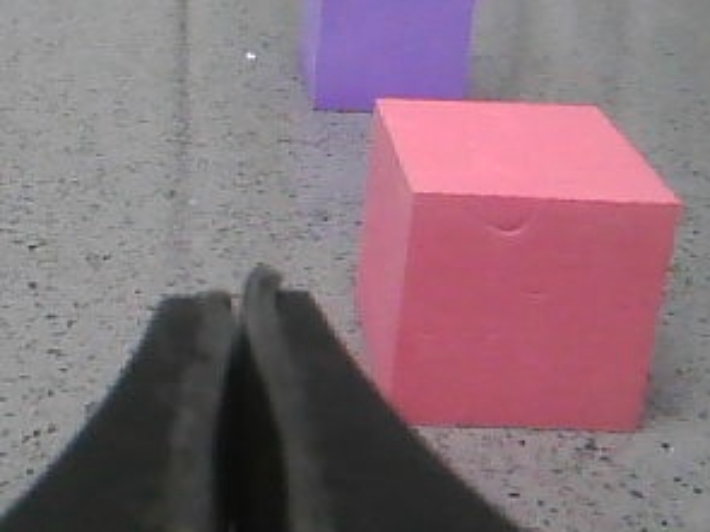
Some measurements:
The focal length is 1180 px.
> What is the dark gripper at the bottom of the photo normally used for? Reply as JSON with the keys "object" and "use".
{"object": "gripper", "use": "grasping and holding objects"}
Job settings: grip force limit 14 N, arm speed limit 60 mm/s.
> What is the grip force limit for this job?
14 N
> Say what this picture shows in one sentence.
A dark gripper reaches over a speckled grey surface, with a pinkish-red box to its right and part of a purple box behind.
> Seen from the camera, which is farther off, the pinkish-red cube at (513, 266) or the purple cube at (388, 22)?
purple cube
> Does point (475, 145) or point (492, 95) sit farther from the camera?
point (492, 95)
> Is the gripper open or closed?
Closed, or nearly so
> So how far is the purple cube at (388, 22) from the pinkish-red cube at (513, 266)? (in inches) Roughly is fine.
8
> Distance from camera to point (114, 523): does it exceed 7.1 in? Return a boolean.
false
